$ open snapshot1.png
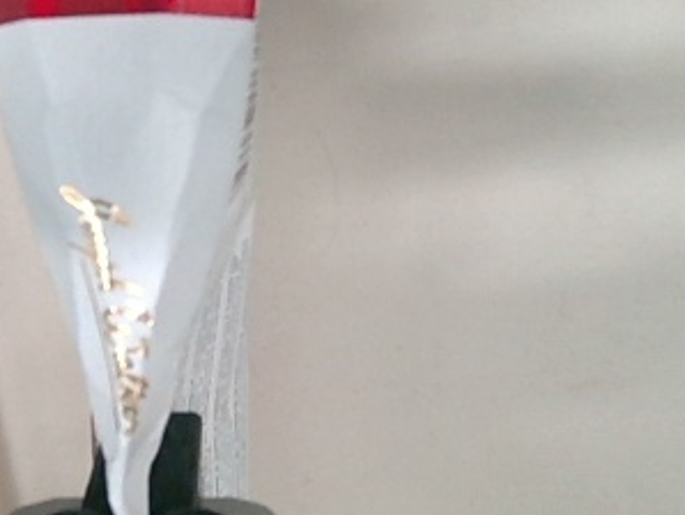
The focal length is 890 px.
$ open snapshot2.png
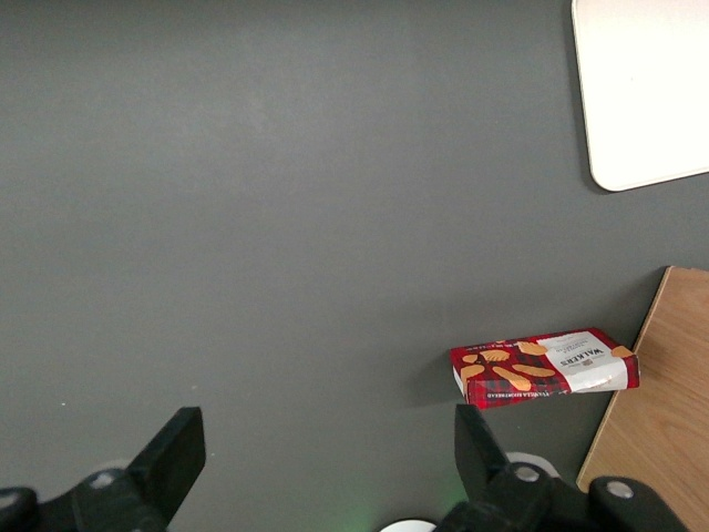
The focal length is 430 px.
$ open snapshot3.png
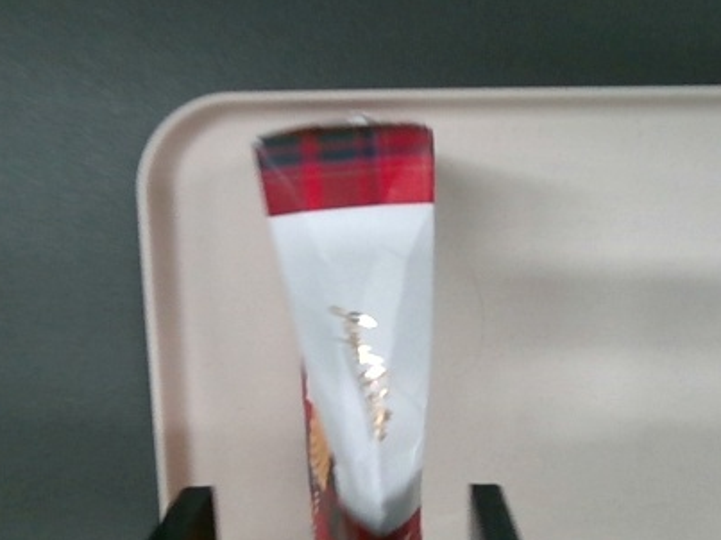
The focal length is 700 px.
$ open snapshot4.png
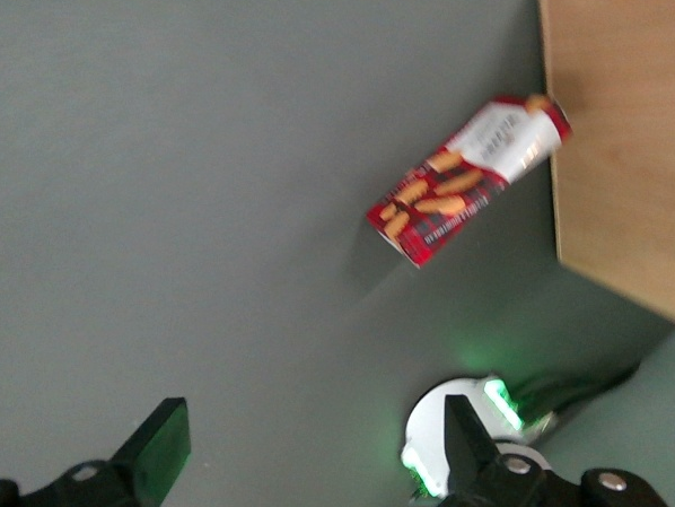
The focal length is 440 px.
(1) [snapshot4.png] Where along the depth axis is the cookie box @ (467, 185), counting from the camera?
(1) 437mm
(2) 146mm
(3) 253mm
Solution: (1)
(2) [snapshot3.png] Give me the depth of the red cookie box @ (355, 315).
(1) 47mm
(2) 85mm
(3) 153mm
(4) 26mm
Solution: (3)
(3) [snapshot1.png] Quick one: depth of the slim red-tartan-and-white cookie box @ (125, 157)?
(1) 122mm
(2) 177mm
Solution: (1)
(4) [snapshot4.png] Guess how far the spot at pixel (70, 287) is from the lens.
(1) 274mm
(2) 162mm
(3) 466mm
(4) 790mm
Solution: (3)
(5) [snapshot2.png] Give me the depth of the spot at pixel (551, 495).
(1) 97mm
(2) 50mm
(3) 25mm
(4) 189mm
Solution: (1)
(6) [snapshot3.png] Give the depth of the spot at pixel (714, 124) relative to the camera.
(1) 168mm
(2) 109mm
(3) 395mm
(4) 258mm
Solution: (4)
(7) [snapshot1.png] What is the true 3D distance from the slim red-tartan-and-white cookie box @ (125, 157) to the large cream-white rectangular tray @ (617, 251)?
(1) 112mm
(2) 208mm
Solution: (2)
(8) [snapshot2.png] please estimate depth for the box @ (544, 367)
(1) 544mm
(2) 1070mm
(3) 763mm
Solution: (1)
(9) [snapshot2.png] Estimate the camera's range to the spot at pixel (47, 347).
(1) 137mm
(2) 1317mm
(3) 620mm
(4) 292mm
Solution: (3)
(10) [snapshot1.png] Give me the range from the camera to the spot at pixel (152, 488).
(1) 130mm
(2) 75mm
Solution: (1)
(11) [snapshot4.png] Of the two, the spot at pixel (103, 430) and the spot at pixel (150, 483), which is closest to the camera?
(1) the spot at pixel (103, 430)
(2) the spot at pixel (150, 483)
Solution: (2)
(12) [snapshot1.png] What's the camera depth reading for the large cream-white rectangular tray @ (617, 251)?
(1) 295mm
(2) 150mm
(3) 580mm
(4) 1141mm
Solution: (1)
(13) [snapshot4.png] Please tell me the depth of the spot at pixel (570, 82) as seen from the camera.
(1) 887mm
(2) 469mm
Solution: (2)
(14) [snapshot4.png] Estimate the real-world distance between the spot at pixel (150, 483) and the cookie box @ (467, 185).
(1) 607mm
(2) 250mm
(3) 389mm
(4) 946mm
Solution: (3)
